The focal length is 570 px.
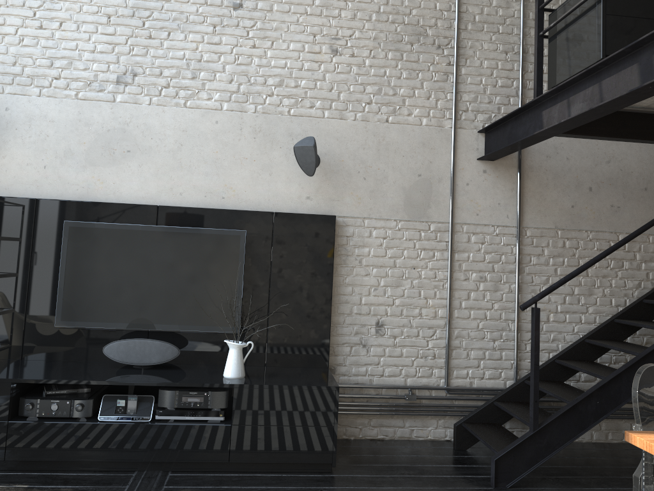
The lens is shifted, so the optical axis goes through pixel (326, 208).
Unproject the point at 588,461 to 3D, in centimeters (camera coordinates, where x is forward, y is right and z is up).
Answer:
(414, 192, -185)

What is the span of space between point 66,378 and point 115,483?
2.33ft

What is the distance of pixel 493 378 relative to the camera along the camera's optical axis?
456 centimetres

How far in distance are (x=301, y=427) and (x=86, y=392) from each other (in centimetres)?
144

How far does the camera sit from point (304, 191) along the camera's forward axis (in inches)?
177

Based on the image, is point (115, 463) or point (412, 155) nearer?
point (115, 463)

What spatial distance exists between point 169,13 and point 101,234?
182 cm

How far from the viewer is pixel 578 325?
4.67m

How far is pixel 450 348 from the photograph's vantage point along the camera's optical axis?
4.53m

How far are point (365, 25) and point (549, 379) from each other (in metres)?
3.18

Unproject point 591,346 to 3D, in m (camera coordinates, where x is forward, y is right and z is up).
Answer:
(4.43, 2.08, -1.08)

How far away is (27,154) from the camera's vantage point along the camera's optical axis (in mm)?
4275

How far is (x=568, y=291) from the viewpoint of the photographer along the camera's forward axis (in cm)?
468

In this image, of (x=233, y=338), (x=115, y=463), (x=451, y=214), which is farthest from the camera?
(x=451, y=214)

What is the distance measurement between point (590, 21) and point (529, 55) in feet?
5.15

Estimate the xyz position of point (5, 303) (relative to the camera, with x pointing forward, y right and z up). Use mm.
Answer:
(4086, -2325, -683)

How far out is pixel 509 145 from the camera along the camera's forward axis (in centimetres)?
407

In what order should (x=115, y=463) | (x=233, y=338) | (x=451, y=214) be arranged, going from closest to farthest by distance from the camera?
(x=115, y=463), (x=233, y=338), (x=451, y=214)

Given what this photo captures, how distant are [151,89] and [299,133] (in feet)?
3.95

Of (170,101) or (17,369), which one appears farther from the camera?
(170,101)

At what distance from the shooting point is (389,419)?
14.6ft

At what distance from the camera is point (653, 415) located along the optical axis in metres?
2.65

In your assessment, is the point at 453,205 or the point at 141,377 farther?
the point at 453,205
